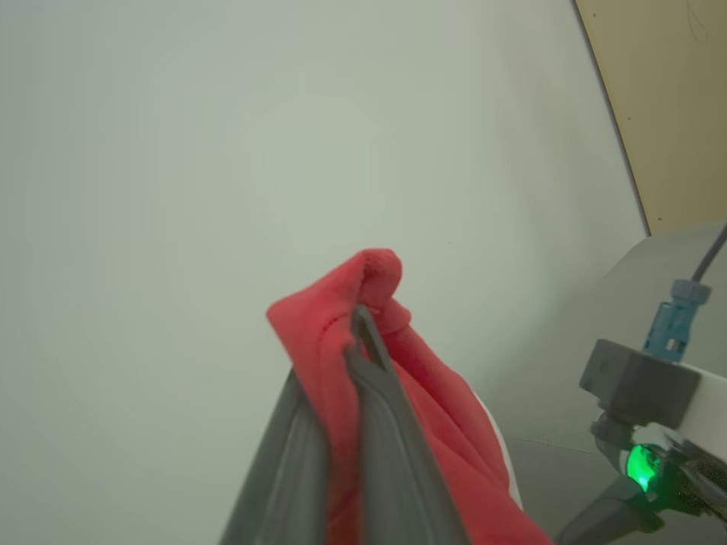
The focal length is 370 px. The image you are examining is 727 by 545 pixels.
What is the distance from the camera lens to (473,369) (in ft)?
3.07

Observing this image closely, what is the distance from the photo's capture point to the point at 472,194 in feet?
3.36

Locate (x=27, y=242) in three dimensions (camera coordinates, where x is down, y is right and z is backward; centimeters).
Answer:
(-4.2, -47.8, -48.9)

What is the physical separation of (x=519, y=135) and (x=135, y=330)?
1193 millimetres

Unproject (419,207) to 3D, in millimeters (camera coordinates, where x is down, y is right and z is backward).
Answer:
(-157, 137, -910)

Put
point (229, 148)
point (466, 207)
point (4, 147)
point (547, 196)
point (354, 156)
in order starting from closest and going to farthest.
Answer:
point (4, 147), point (229, 148), point (354, 156), point (466, 207), point (547, 196)

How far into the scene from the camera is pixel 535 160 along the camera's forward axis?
4.022 feet

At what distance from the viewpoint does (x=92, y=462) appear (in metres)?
0.49

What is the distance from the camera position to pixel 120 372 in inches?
20.96

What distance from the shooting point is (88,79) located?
0.55m

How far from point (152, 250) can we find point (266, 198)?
0.22 metres

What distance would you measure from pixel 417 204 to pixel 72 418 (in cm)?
77.6

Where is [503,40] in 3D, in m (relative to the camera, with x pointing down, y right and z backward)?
(-0.770, 0.466, -1.207)

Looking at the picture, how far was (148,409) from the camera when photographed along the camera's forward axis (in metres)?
0.55

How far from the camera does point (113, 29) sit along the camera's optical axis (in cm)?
57.5

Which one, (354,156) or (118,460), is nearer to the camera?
(118,460)

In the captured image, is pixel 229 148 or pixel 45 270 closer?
pixel 45 270

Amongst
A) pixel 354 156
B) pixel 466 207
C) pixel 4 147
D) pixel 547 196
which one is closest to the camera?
pixel 4 147

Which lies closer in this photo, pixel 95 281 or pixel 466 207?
pixel 95 281

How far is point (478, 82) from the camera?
1106mm

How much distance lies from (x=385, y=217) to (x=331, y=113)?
260mm

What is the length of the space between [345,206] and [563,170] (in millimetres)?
902

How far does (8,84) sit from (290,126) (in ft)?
1.48
